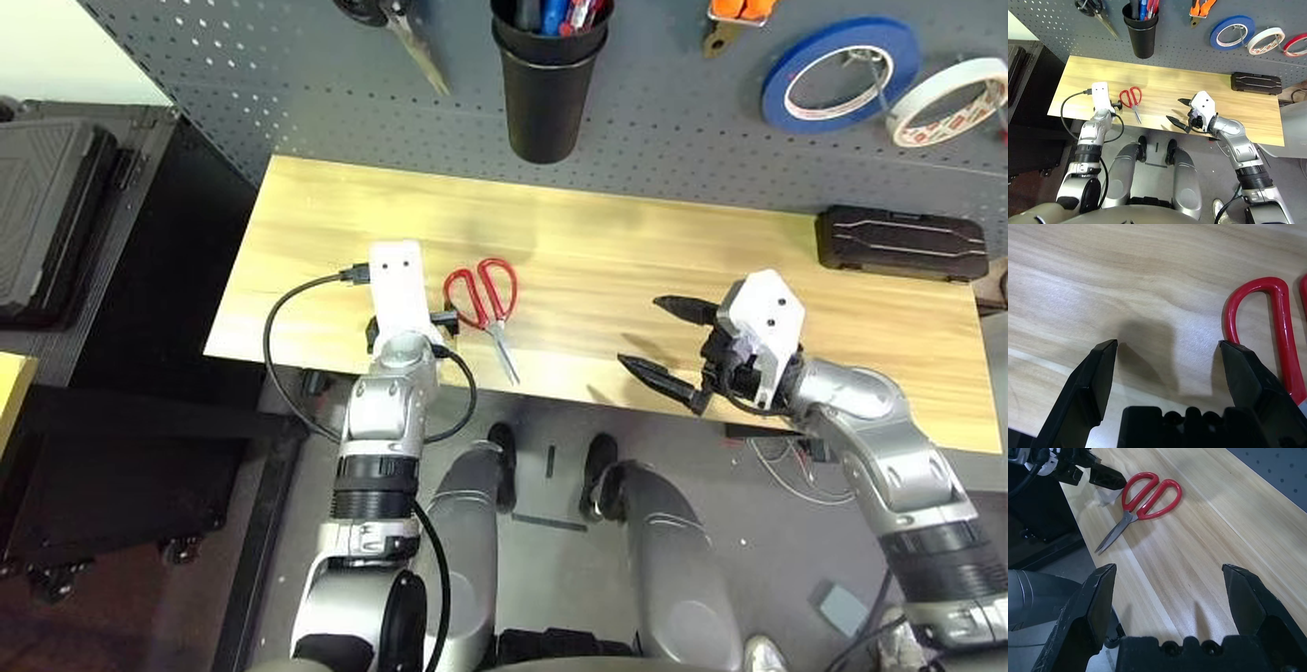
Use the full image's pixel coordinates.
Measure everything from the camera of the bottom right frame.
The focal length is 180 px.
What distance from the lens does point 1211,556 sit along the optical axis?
0.765 feet

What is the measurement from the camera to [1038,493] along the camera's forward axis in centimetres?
76.5

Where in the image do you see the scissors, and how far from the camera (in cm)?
(1142,509), 27.6 cm

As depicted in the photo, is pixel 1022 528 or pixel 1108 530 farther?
pixel 1022 528

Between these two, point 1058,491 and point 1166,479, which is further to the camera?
point 1058,491

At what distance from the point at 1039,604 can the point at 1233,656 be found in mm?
347

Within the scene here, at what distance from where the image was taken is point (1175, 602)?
8.32 inches

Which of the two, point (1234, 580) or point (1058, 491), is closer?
point (1234, 580)

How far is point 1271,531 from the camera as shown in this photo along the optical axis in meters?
0.240

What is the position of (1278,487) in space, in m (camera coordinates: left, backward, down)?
(-0.177, -0.264, -0.104)

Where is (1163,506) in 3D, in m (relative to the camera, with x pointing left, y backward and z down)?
(-0.012, -0.281, -0.080)

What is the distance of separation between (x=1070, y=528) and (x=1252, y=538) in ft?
3.168

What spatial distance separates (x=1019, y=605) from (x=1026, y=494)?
2.112 feet

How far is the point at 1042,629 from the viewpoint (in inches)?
34.29

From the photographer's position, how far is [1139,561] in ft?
0.788

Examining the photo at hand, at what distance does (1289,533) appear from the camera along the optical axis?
0.773 feet

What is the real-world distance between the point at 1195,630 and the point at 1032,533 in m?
0.981

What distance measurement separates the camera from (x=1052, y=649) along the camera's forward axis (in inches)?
2.56
